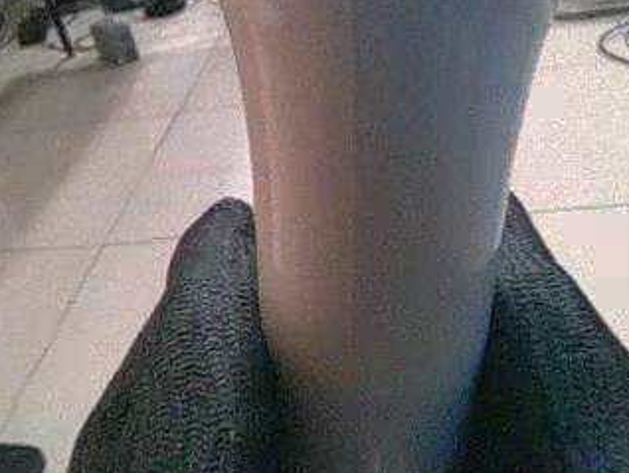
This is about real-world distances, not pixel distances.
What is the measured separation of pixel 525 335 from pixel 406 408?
0.039ft

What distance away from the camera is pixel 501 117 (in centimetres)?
5.7

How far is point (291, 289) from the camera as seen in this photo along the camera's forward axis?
62 mm

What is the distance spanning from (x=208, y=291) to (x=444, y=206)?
24 millimetres

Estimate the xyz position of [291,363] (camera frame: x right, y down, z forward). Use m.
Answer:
(-0.002, 0.010, 0.066)

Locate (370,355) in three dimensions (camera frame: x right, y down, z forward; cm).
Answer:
(0.4, 0.9, 6.2)

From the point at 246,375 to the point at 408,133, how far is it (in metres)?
0.02

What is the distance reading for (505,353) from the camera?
6.9 cm

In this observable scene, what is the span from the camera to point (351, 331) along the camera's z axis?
2.42 inches

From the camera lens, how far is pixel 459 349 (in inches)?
2.53

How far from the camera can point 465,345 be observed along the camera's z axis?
6.4 centimetres

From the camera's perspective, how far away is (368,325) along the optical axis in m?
0.06

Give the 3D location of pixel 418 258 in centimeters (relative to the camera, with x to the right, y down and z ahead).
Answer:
(0.7, 0.2, 5.8)

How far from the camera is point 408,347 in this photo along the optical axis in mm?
62

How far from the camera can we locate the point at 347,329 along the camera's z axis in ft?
0.20
